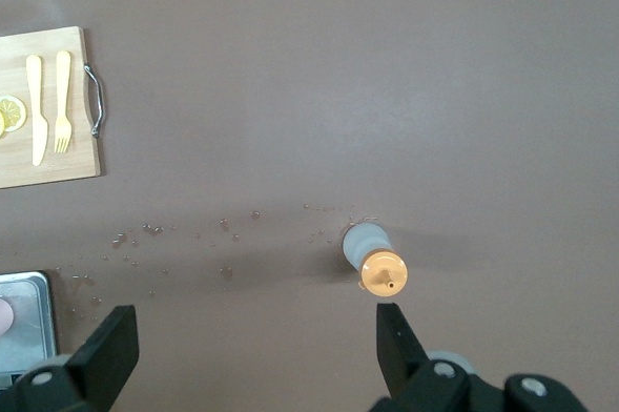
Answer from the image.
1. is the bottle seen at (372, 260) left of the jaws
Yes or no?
no
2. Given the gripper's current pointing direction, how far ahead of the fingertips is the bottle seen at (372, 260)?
approx. 293 mm
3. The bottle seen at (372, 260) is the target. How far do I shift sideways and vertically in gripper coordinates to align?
right: 113 mm; down: 88 mm
